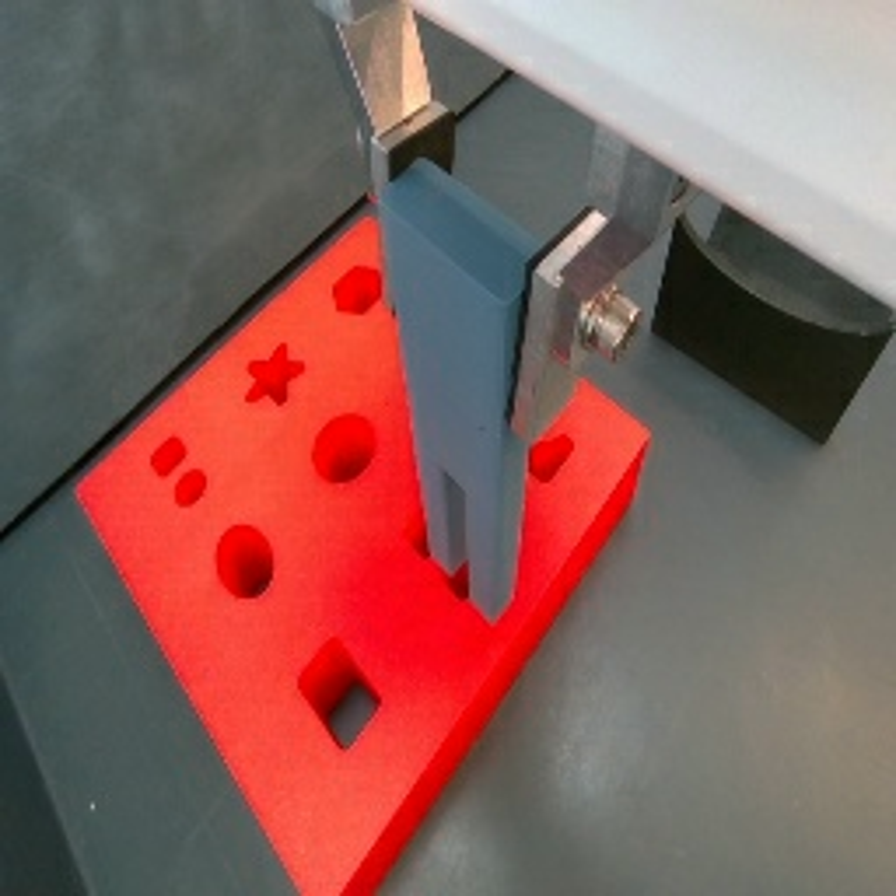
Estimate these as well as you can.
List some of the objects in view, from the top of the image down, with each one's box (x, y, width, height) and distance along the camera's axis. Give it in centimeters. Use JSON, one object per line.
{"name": "black curved block", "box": [651, 214, 241, 227], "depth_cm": 31.4}
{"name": "red shape sorter board", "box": [77, 220, 571, 676], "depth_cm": 28.6}

